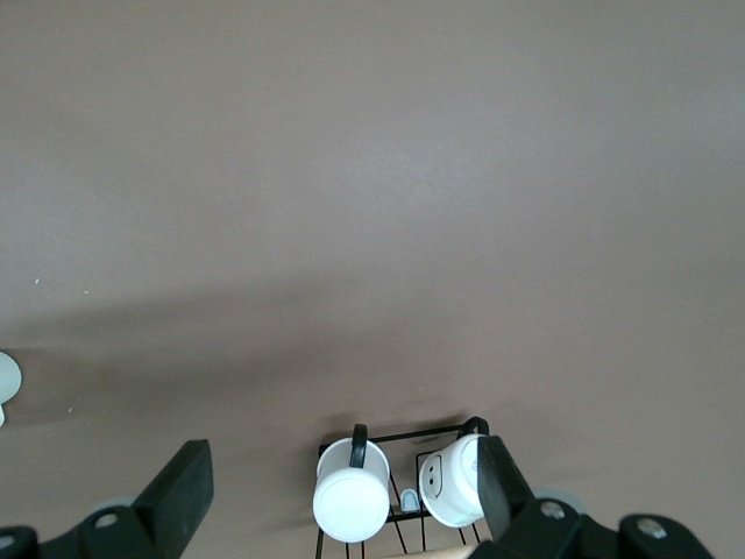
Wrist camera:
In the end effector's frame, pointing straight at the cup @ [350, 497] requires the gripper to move down.
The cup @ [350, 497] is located 15.5 inches from the end effector's fingertips.
